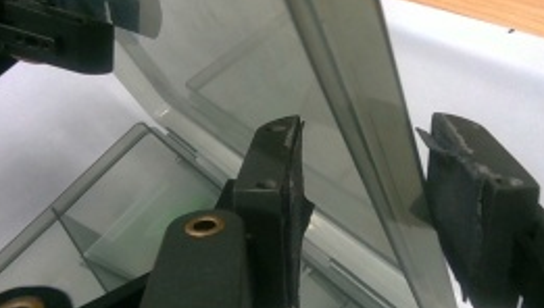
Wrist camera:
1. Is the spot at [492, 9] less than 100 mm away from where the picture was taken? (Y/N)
N
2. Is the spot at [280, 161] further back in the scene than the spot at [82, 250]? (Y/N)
N
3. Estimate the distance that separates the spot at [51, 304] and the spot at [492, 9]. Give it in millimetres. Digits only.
306
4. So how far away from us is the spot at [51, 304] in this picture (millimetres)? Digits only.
63
